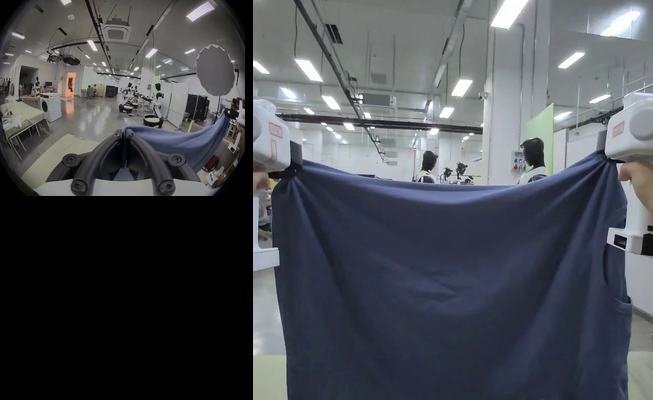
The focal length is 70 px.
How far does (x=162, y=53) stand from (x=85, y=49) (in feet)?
25.559

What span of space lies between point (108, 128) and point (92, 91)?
16.357 feet

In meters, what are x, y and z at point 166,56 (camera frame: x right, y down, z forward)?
(4.340, -4.086, 5.721)

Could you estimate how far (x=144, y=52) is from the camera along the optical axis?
5.417 m

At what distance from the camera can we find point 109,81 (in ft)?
27.201

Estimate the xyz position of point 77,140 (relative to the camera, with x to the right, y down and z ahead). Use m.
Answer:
(-0.607, 0.567, 0.753)

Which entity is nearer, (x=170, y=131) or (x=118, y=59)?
(x=170, y=131)

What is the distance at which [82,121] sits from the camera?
2.208 m

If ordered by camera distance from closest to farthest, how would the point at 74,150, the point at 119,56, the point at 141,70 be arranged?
the point at 74,150 → the point at 141,70 → the point at 119,56

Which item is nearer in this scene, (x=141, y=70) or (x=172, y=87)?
(x=172, y=87)

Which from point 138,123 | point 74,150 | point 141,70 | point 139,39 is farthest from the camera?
point 141,70

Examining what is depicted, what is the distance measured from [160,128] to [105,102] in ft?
14.764

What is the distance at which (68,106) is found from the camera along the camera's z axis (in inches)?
127.81

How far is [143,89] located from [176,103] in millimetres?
3365

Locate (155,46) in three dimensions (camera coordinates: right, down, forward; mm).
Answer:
(2717, -4249, 4702)

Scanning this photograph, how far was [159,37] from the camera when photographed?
11.402 feet

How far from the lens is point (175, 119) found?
236.2 cm

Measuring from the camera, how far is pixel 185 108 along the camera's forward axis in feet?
6.462

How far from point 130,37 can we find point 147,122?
564.4 cm

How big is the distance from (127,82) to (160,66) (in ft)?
14.503

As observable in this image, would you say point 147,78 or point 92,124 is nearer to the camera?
point 92,124

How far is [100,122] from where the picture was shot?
2.419m

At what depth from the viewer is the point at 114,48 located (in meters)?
5.960
